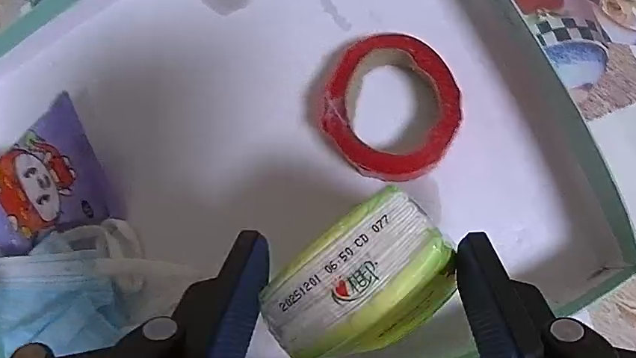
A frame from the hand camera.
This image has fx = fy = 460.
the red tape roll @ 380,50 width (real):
2.0 inches
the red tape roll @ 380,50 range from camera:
7.1 inches
